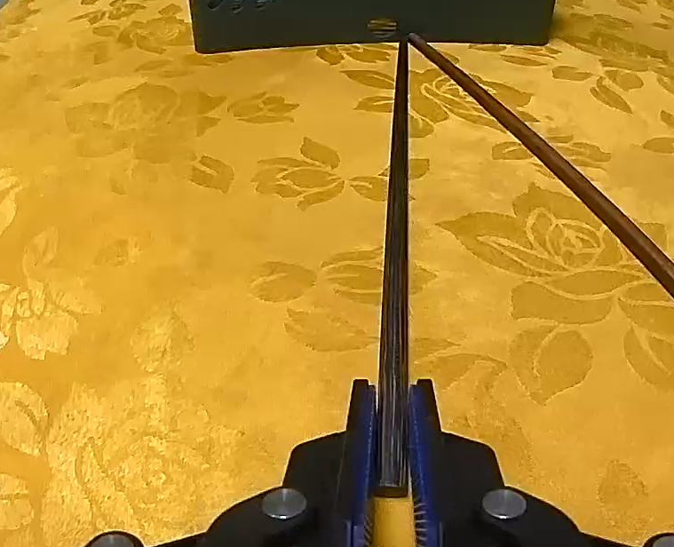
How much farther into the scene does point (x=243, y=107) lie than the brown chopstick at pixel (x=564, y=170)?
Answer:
1.4 in
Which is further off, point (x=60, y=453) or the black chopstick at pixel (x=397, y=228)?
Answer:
the black chopstick at pixel (x=397, y=228)
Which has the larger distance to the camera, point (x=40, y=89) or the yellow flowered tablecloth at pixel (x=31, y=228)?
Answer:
point (x=40, y=89)
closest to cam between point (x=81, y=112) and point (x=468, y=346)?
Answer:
point (x=468, y=346)
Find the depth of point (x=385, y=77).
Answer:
10.1 in
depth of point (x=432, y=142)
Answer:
8.5 in
